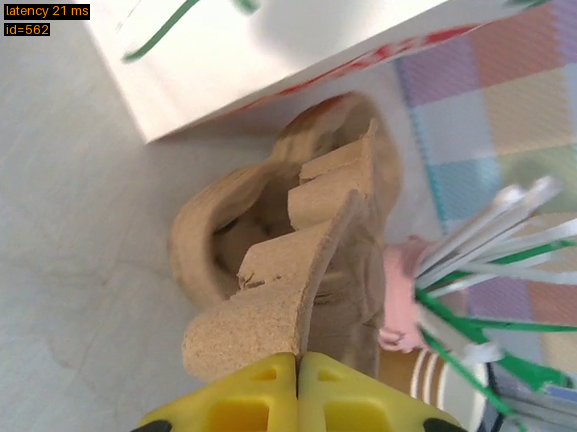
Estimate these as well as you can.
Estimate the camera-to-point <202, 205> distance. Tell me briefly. I'd estimate 24.2 cm.
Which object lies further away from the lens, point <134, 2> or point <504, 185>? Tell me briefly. Point <504, 185>, by depth.
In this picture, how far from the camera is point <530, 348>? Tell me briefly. It's 62.3 cm away.
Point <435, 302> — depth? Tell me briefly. I'd say 32.4 cm.
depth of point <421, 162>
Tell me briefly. Around 55.9 cm.
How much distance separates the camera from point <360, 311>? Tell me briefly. Depth: 15.6 cm.
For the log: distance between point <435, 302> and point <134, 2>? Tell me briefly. ~29.0 cm
